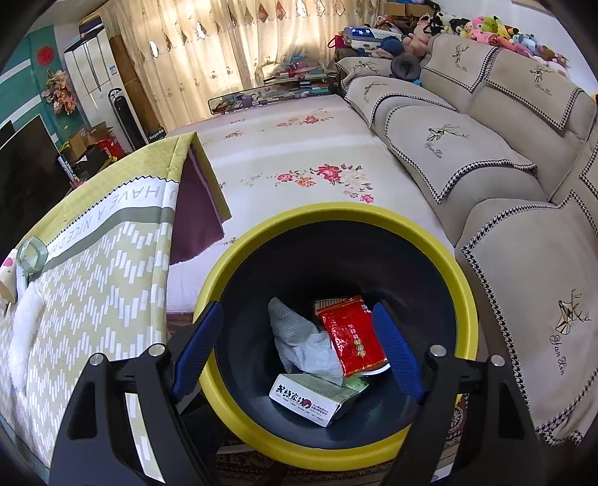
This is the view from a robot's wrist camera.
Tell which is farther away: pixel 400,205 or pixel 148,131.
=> Pixel 148,131
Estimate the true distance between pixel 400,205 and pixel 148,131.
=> 101.6 inches
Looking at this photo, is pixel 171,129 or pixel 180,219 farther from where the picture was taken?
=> Pixel 171,129
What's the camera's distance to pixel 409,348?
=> 2.9 inches
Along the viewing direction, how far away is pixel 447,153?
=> 24.3 inches
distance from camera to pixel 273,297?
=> 10.5 inches
